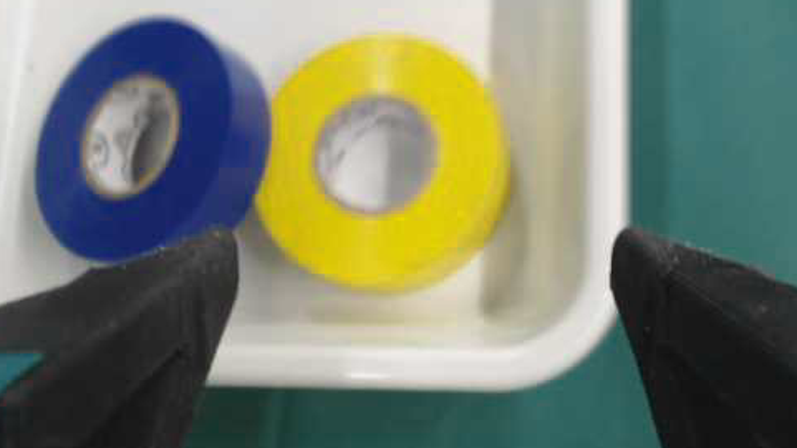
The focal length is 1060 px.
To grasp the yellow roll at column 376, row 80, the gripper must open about seven centimetres.
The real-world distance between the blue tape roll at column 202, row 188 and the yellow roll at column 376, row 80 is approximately six centimetres.
